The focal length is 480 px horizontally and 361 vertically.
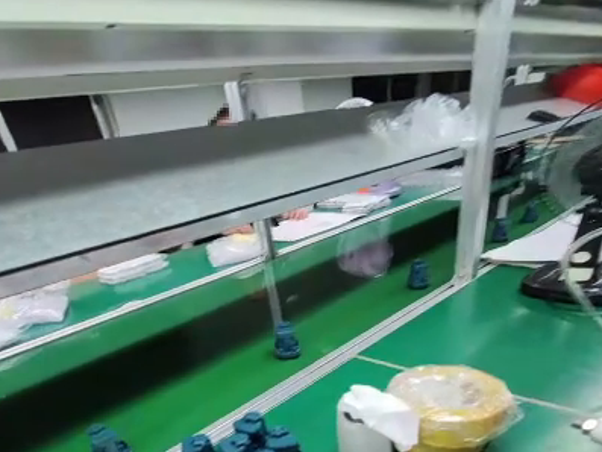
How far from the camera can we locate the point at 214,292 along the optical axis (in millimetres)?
1350

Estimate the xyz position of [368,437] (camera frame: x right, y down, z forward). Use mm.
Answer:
(83, 314, 494)

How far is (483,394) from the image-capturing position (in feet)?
1.706

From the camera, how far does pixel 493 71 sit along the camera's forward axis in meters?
1.005

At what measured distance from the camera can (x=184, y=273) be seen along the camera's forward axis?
1559 millimetres

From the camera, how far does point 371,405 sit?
46.4 centimetres

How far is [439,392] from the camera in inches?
20.79

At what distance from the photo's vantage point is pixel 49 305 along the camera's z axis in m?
1.237

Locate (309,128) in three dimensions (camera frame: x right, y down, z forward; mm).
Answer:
(11, -235, 1055)

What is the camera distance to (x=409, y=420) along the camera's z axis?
0.457 metres

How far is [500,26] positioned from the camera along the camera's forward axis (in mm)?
995

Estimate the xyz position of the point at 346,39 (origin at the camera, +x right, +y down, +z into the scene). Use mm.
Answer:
(115, -651, 1636)
